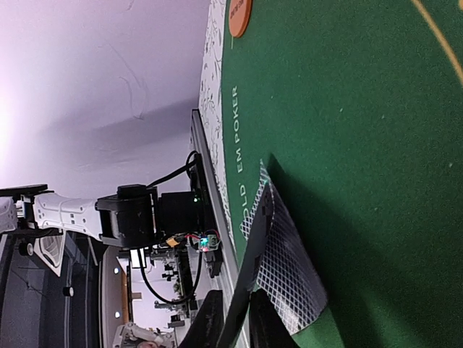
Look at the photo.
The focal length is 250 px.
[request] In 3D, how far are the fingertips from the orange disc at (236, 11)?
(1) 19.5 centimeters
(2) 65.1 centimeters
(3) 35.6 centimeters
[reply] (1)
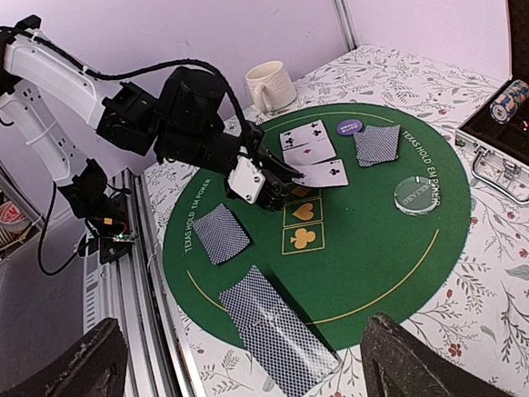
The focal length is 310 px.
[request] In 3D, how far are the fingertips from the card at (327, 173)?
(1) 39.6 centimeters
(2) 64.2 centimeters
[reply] (1)
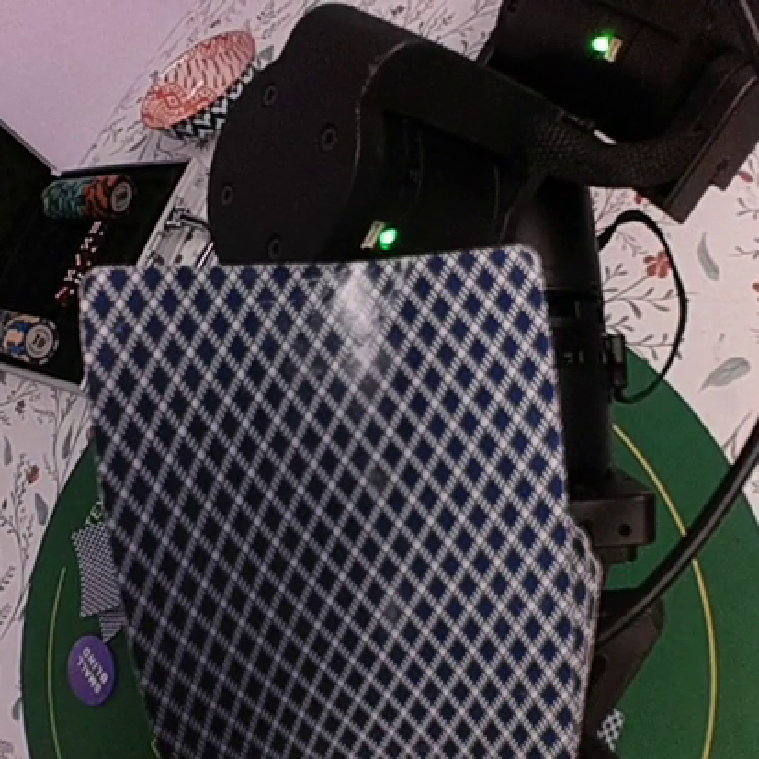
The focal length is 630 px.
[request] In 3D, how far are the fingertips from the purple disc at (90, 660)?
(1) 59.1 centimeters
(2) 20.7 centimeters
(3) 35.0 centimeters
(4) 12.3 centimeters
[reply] (3)
